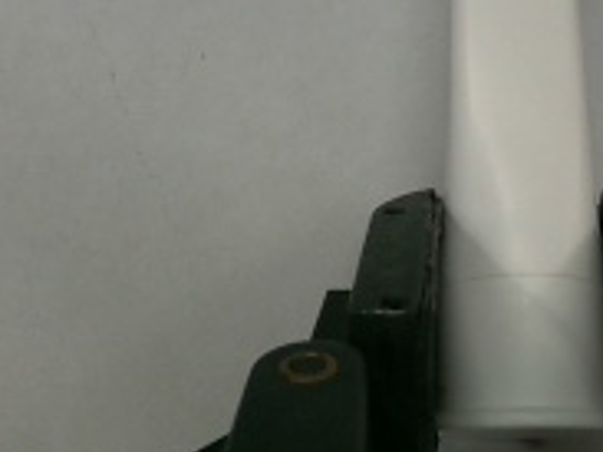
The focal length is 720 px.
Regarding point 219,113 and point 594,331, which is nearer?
point 594,331

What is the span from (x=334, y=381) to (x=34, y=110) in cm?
8.8

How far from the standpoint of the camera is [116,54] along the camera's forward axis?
0.437ft

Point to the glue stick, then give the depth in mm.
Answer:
[515, 90], 84 mm

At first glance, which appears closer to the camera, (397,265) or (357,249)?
(397,265)

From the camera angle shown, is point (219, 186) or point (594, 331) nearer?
point (594, 331)

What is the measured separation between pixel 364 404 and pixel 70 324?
0.227 feet

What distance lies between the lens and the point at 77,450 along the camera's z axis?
0.372 ft

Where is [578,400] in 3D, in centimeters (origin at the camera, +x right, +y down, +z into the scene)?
(2.9, 1.8, 7.1)

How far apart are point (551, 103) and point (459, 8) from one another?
19 mm

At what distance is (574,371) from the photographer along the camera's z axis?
7.1cm

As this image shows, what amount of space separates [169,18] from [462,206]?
75mm

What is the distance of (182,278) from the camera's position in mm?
118

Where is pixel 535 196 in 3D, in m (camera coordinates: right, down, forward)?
(0.026, -0.003, 0.078)

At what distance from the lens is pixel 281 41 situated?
12.8cm

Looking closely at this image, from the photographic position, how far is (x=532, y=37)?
85mm

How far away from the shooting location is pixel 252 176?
121 mm

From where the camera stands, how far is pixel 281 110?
12.4 cm
